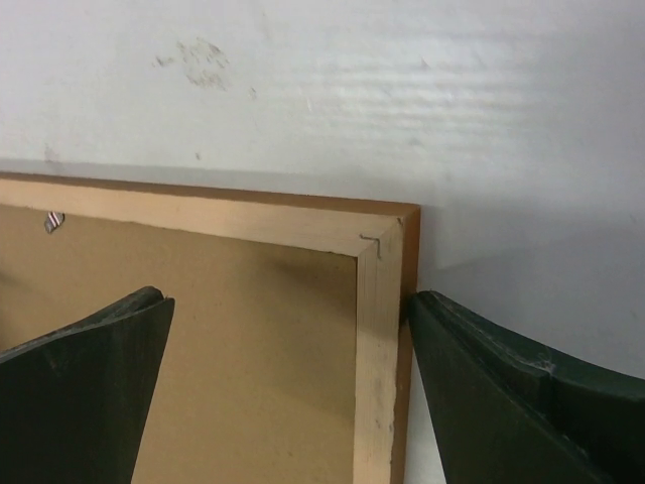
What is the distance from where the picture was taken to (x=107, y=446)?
0.321ft

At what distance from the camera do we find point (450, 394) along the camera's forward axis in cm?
11.3

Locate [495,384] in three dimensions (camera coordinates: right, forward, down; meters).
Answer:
(0.034, 0.089, 0.028)

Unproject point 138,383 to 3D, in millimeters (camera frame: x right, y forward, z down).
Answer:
(-51, 118, 39)

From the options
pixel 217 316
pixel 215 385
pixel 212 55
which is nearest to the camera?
pixel 212 55

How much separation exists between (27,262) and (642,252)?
11.83 inches

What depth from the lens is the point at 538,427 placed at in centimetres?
7.4

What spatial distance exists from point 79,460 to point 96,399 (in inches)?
0.48

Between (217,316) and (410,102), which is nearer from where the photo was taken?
(410,102)

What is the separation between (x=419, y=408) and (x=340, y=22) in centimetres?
14.4

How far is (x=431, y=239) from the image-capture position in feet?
0.496

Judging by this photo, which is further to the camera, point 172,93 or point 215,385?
point 215,385

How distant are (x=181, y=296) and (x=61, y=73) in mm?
129

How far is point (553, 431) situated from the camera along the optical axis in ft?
0.229

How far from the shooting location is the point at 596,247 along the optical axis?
0.427 feet

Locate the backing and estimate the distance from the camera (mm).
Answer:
(254, 333), 190 mm

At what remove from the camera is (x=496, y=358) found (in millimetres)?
89

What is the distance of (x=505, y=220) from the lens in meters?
0.139
